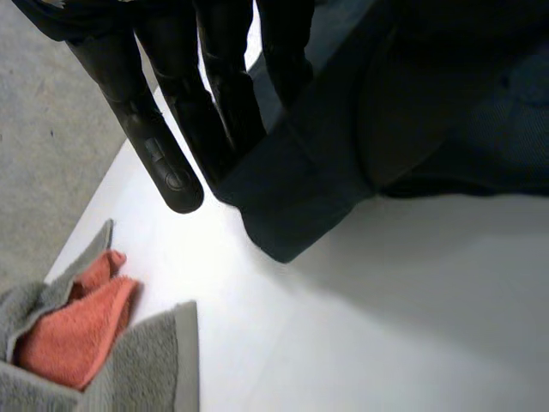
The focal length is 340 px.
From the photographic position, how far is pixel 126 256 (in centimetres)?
34.4

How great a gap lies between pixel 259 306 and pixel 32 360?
0.634 ft

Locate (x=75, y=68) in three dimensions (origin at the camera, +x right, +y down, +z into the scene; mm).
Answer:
(-320, -226, 535)

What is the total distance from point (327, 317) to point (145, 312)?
0.560 feet

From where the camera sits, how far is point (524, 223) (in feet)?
0.393

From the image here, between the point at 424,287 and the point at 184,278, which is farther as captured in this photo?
the point at 184,278

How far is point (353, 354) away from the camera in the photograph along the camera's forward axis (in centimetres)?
13.9

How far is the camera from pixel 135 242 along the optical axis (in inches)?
13.57

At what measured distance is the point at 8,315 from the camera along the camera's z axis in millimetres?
266

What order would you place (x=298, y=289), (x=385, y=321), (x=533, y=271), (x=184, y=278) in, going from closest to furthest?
(x=533, y=271), (x=385, y=321), (x=298, y=289), (x=184, y=278)

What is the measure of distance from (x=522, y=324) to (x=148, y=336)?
208mm

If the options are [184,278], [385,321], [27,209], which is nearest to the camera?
[385,321]

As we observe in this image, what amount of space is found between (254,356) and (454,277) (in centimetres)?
10.2

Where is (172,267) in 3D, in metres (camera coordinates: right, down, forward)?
(-0.082, 0.046, 0.267)

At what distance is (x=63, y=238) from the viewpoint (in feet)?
1.918

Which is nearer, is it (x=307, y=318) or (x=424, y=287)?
(x=424, y=287)

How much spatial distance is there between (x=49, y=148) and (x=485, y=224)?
61.8 cm

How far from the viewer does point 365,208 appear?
0.167m

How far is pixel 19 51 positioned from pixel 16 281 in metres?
0.365

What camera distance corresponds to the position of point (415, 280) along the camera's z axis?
13.6 cm

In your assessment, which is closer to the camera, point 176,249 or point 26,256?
point 176,249

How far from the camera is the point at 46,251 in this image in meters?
0.576

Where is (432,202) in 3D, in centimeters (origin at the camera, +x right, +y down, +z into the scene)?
(6.8, -0.3, 14.6)
